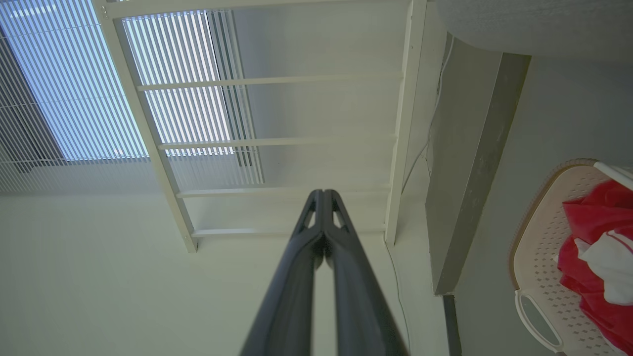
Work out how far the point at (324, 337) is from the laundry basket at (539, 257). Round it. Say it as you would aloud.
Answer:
seventy-seven centimetres
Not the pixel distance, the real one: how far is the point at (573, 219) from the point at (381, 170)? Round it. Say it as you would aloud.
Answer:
seventy-three centimetres
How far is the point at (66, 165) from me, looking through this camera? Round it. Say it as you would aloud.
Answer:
one hundred nineteen centimetres
